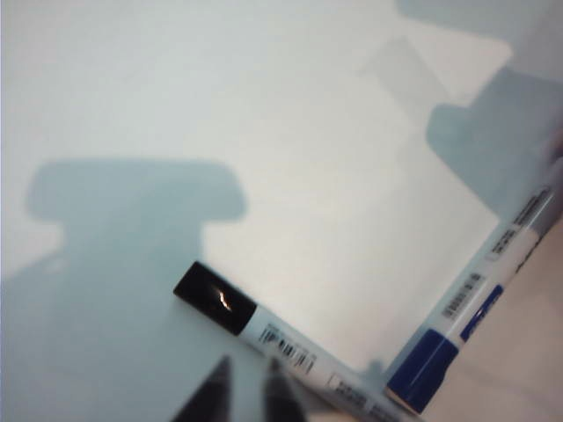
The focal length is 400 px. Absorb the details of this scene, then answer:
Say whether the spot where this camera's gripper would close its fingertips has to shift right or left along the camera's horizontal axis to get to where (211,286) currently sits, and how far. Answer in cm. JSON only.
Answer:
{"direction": "left", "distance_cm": 2.1}

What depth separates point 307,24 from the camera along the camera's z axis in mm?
184

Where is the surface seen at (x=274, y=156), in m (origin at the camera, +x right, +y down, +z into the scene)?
(-0.006, -0.024, 0.176)

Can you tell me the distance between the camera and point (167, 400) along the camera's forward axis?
15.9 cm

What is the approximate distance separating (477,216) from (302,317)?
0.310ft

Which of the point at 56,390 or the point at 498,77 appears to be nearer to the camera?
the point at 56,390

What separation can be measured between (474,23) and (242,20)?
11.4cm

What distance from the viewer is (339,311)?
173 millimetres

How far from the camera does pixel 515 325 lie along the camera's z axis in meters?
0.184

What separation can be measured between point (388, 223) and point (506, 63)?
0.335ft

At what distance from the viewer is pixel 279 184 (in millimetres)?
175

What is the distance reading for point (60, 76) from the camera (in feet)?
0.541

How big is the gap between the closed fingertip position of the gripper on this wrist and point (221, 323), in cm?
6.1

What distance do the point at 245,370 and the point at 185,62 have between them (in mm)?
133

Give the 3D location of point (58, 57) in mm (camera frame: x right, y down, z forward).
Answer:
(-95, -64, 166)

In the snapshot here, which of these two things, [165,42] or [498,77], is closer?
[165,42]

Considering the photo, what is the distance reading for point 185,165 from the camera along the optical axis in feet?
0.555

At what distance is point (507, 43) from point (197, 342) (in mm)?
204

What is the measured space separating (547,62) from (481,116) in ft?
0.161

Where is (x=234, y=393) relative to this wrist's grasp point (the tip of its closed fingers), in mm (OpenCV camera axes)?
(-13, 36, 68)

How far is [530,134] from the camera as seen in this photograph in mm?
196

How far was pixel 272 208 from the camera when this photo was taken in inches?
6.81

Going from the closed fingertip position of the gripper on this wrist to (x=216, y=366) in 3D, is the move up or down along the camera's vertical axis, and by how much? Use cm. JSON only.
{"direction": "down", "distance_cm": 2.5}

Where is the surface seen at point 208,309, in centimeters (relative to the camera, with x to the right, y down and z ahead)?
(-3.1, 3.7, 15.3)
